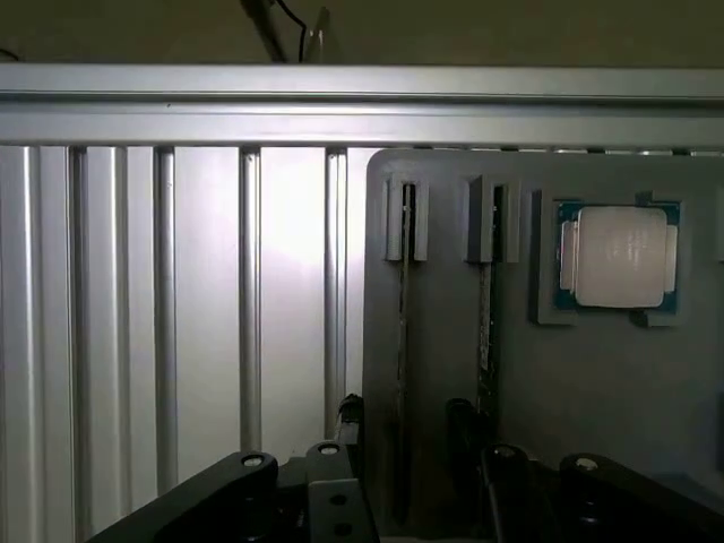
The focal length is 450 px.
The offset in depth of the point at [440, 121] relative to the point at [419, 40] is -31.4 inches.
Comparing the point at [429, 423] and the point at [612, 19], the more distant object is the point at [612, 19].
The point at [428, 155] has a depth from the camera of 7.6 inches.
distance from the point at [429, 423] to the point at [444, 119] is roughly 5.4 inches
